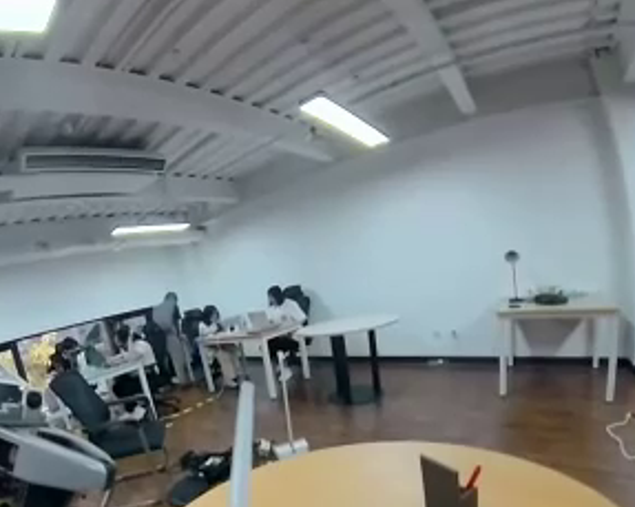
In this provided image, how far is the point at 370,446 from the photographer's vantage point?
2.781 feet

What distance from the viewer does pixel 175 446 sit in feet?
8.093

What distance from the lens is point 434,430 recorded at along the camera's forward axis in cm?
232.2

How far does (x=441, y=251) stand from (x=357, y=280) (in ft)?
3.638

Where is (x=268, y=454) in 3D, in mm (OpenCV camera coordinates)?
(-321, 1480, 2149)

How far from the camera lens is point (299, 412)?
300.8 centimetres

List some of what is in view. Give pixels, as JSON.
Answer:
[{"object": "thin white card", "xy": [237, 452]}]

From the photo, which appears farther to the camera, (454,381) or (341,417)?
(454,381)

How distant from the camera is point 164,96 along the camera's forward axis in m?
2.494

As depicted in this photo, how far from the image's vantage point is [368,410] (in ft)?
9.421

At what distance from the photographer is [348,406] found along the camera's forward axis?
302.0 centimetres

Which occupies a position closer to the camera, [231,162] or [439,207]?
[439,207]

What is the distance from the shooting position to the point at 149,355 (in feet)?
11.074

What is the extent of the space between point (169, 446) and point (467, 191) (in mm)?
4049

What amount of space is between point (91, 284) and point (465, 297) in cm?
537.3

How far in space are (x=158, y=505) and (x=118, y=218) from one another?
4.773 m

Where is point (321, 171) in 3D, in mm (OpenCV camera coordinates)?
(70, -1083, 4655)
